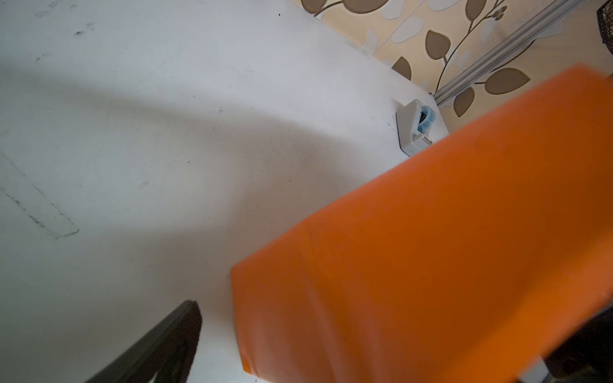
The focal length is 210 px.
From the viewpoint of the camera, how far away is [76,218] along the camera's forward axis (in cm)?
14.6

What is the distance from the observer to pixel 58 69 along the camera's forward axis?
6.80 inches

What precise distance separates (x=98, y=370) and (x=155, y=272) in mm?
55

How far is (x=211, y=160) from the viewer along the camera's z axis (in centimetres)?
21.3

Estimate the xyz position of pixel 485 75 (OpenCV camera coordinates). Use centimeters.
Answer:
(54.8, -33.0, 65.0)

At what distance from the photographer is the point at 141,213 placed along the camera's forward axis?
6.56 inches

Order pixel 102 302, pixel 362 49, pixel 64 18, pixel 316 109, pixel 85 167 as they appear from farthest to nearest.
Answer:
1. pixel 362 49
2. pixel 316 109
3. pixel 64 18
4. pixel 85 167
5. pixel 102 302

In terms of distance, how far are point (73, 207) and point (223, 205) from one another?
99 mm

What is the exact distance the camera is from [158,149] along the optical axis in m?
0.191

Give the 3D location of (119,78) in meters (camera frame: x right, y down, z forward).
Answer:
(-0.170, -0.096, 0.195)

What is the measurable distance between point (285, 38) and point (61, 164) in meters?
0.344

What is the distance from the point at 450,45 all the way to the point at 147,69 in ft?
2.383

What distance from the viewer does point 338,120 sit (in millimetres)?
358

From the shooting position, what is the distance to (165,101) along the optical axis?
0.210 meters

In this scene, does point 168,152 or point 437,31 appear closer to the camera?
point 168,152

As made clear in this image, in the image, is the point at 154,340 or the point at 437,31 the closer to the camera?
the point at 154,340

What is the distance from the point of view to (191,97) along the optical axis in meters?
0.227
